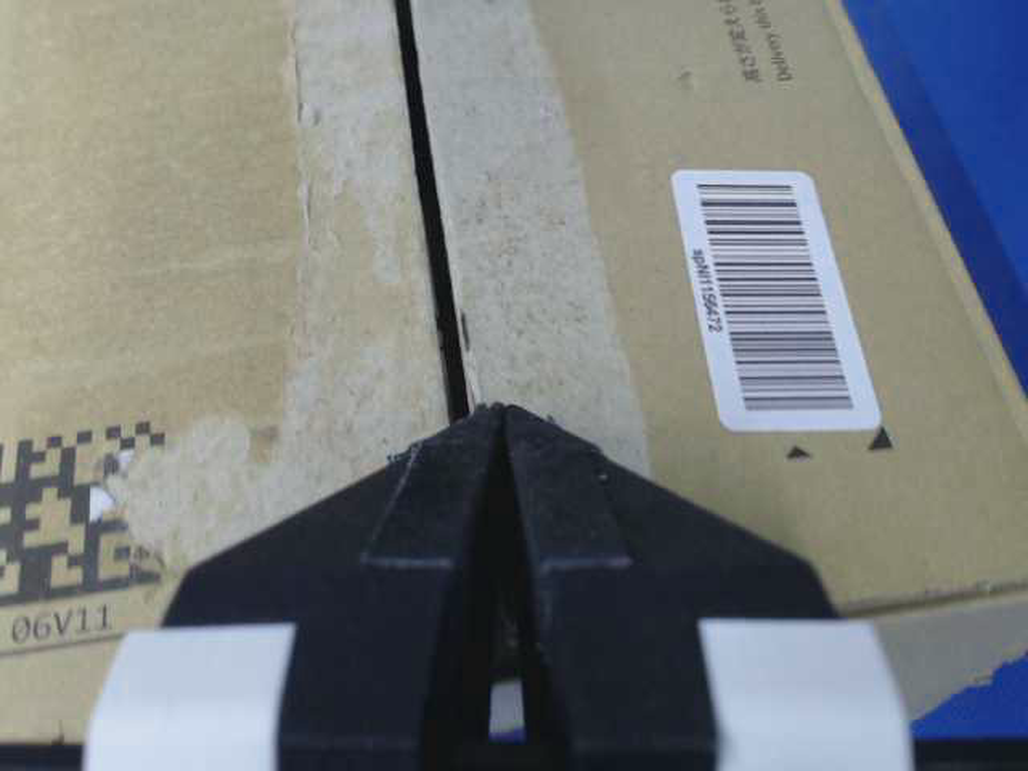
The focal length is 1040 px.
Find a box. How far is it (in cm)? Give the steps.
Pixel: (569, 108)
Endpoints: (471, 387), (981, 309)
Span in the image = √((981 - 471)² + (387 - 309)²) = 516 px
Actual span ≈ 8.5 cm
Depth = focal length × actual span / span in the image = 1040 × 8.5 / 516 = 17.1 cm
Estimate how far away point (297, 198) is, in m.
0.178
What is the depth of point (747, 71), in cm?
19.6
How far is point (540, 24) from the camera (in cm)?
19.9
